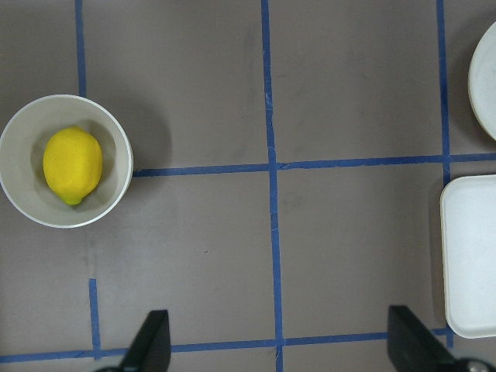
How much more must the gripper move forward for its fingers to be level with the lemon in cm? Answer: 26.2
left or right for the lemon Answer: left
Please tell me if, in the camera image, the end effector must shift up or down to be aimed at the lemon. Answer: up
